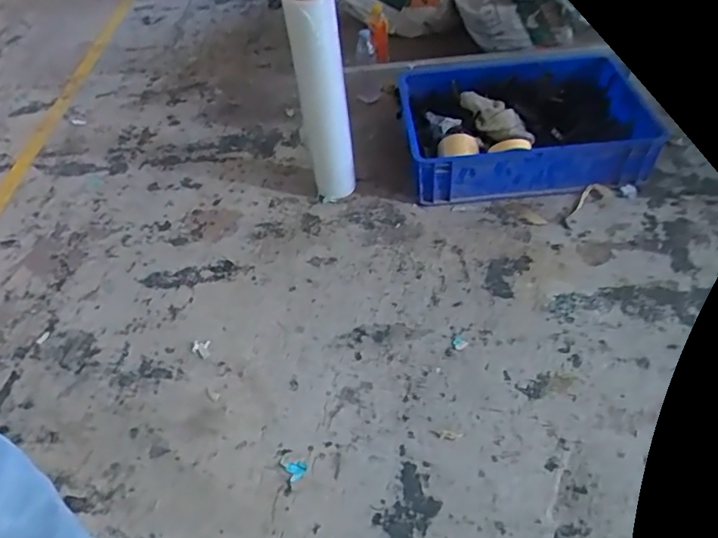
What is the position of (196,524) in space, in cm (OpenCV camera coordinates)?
(-27.1, 42.4, 94.4)

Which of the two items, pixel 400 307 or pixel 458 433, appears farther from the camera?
pixel 400 307

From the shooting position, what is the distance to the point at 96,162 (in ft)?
5.351

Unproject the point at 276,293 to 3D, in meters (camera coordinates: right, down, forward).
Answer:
(-0.185, 0.055, 1.279)

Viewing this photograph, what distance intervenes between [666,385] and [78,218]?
1.422 meters

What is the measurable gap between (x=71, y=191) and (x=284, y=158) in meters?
0.592

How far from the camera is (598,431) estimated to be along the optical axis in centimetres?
99.2

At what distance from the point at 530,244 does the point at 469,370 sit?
372 mm

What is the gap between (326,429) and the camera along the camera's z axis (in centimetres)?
103.3

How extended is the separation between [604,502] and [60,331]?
1.119m

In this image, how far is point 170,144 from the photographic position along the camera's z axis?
1657 mm

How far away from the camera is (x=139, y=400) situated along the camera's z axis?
3.645 ft

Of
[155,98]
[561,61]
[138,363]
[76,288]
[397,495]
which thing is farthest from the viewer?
[155,98]

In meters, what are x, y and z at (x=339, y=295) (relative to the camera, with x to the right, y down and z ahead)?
(-0.042, 0.057, 1.249)

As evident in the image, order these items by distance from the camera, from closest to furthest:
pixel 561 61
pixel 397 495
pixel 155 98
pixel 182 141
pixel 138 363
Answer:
pixel 397 495
pixel 138 363
pixel 561 61
pixel 182 141
pixel 155 98

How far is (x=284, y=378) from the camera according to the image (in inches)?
43.69

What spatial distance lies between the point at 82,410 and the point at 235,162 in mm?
771

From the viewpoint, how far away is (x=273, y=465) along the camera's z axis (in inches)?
39.05

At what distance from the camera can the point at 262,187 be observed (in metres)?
1.515

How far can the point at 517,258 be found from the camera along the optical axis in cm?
128.1

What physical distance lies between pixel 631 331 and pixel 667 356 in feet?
0.256

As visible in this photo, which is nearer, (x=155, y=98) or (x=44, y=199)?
(x=44, y=199)

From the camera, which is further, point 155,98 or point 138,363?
point 155,98
